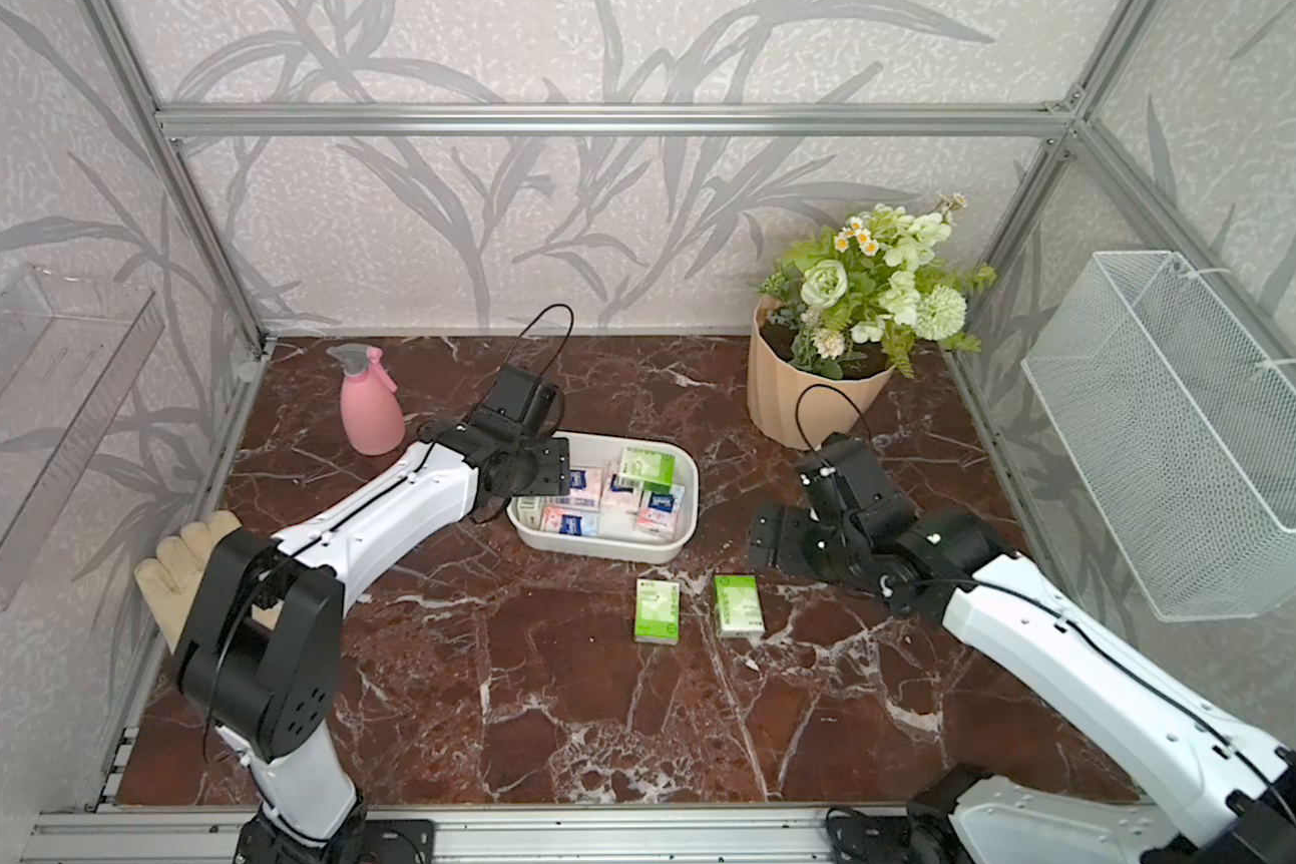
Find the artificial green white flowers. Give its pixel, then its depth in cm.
(845, 288), 89.7 cm
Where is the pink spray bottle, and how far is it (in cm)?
(373, 421), 104.7 cm
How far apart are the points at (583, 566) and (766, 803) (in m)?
0.336
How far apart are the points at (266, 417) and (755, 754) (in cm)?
82.4
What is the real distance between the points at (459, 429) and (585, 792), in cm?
43.2
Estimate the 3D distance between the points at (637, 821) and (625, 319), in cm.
74.9
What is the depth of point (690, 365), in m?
1.190
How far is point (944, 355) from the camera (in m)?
1.218
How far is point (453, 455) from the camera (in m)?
0.631
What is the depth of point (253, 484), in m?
1.044
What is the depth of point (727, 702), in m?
0.855
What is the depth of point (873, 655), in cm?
89.0
